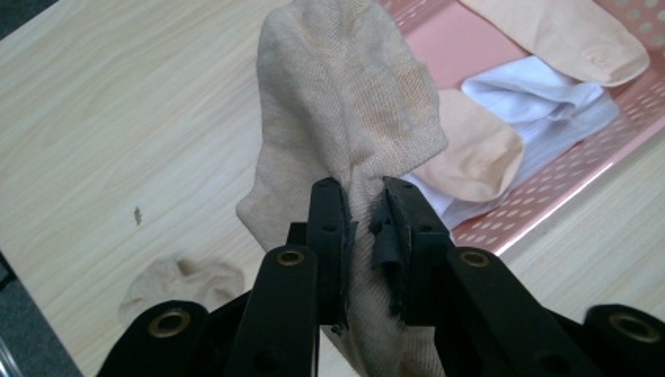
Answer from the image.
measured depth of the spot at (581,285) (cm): 28.9
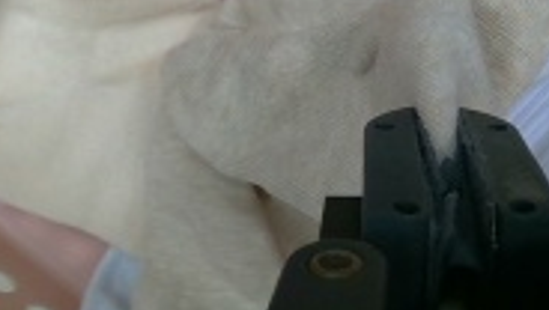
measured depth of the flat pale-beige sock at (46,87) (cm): 20.4
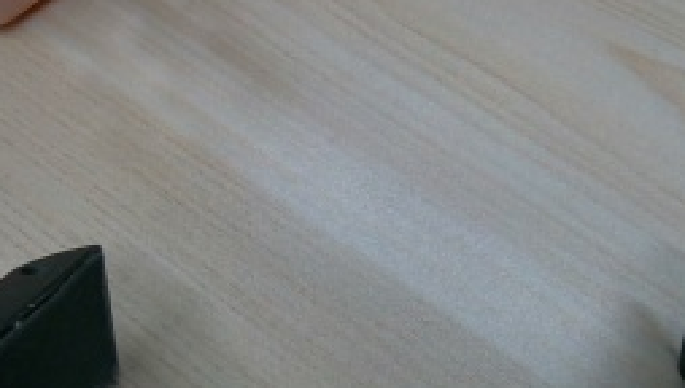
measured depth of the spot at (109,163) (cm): 12.9
